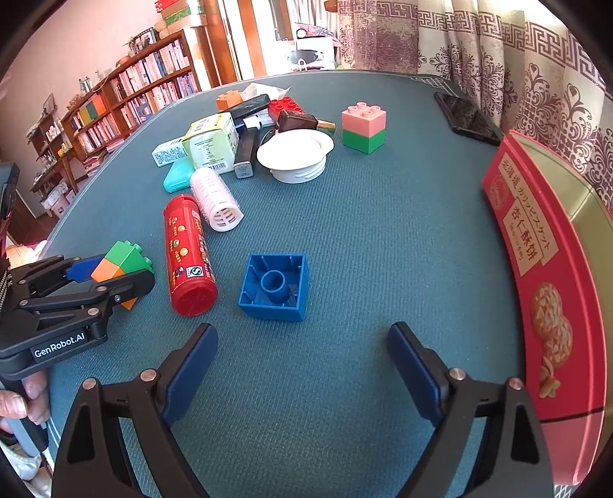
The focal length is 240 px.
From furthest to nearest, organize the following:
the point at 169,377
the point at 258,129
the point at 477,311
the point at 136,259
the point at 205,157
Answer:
the point at 258,129 → the point at 205,157 → the point at 136,259 → the point at 477,311 → the point at 169,377

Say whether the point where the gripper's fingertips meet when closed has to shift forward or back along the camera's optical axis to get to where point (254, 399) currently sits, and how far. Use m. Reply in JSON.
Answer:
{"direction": "back", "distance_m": 0.024}

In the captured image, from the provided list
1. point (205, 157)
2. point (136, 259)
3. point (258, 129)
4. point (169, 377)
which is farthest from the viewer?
point (258, 129)

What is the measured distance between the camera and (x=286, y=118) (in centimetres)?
19.4

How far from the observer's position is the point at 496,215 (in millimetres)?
135

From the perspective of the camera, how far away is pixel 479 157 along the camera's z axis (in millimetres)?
191

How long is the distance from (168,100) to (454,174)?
5.439 feet

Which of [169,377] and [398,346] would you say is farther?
[398,346]

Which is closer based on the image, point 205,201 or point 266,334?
point 266,334

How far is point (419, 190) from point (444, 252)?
0.062 metres

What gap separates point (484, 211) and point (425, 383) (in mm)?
160

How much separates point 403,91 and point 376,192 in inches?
12.31

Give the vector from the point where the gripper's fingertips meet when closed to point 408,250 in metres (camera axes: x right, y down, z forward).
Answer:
(0.068, -0.044, 0.013)

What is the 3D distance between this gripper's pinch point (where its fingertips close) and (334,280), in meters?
0.032

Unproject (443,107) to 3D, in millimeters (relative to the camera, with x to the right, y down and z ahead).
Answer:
(218, -240, 257)

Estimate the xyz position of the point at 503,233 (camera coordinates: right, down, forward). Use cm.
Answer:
(14.9, -2.1, 12.6)

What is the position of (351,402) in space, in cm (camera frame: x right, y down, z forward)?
(2.4, 6.9, 9.9)

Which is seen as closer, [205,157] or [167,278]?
[167,278]

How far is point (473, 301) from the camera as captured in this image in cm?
11.5

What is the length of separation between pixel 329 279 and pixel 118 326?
162 millimetres

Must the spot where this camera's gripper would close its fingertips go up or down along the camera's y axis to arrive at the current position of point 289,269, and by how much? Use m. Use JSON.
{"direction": "up", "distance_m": 0.033}

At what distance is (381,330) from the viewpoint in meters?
0.117

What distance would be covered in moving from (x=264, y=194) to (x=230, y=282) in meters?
0.083

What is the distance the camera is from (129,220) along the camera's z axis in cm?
20.8

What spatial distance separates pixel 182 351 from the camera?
0.271 ft

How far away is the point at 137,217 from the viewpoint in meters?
0.207

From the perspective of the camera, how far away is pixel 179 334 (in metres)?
0.129
